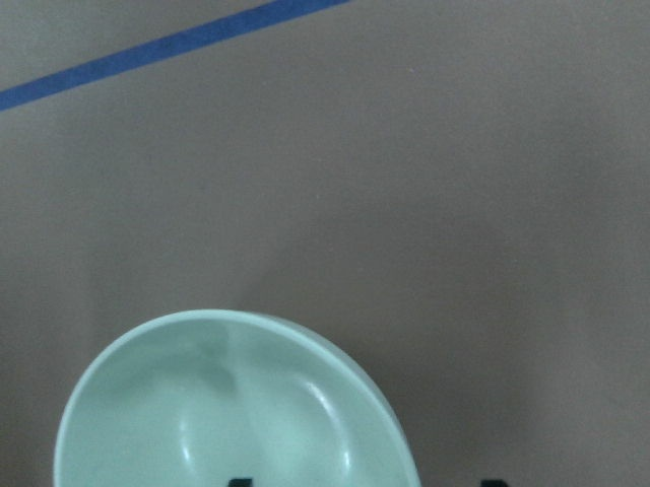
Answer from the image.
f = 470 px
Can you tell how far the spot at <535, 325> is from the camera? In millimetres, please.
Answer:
182mm, roughly.
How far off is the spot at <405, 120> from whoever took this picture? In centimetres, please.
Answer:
I'd estimate 19.1cm.
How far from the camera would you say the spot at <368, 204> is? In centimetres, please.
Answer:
19.7cm.
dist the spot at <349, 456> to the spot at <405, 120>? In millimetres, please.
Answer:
About 138mm.
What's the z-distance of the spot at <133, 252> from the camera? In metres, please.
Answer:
That's 0.226m.
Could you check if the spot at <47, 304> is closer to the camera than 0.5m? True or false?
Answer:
True
